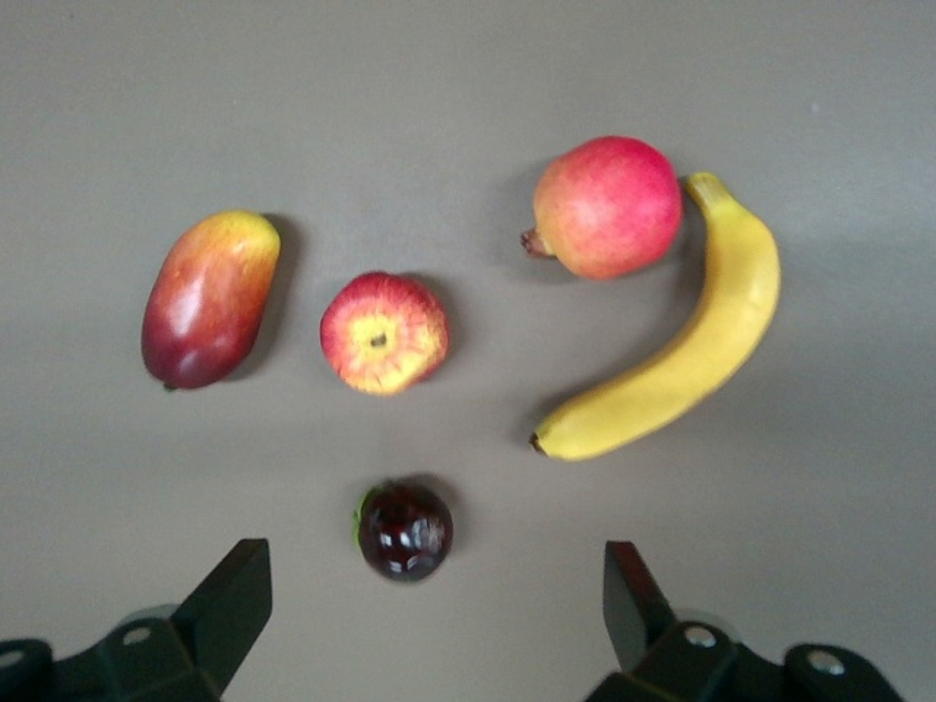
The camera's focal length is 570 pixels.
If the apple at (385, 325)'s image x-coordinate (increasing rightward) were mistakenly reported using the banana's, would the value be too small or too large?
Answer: Too large
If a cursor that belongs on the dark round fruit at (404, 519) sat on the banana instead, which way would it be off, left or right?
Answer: Right
